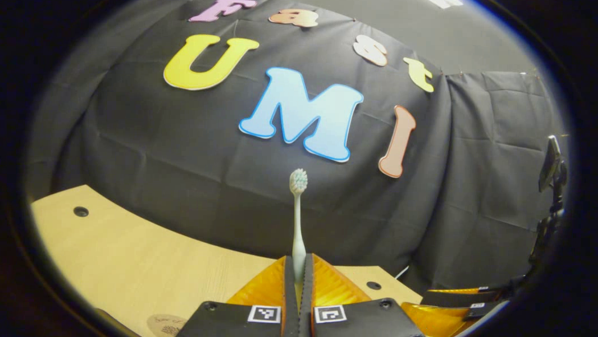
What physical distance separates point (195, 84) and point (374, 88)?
0.793 meters

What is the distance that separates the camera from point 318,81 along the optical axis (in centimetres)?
70.0

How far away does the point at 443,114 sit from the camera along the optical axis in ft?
2.729

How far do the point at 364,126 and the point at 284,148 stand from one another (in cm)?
35.8

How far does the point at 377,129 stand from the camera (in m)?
0.732

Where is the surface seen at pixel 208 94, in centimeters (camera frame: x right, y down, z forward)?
(-34.3, -32.1, 57.7)

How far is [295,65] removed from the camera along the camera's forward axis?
673 mm

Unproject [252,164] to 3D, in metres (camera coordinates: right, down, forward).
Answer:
(-0.167, -0.017, 0.631)

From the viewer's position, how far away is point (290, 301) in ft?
0.213

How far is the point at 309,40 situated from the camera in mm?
685

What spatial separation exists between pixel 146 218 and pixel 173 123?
0.432 meters

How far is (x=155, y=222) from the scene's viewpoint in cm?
51.7

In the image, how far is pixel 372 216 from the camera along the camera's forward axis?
0.737 meters

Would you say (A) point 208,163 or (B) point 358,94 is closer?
(A) point 208,163

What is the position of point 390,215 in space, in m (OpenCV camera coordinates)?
(0.436, 0.252, 0.763)

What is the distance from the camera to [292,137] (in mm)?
664

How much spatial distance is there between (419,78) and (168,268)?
5.012 ft

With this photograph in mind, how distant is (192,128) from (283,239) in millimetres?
592

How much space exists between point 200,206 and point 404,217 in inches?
36.33

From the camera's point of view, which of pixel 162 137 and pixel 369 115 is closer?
pixel 162 137

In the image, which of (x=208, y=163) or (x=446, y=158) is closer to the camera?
(x=208, y=163)
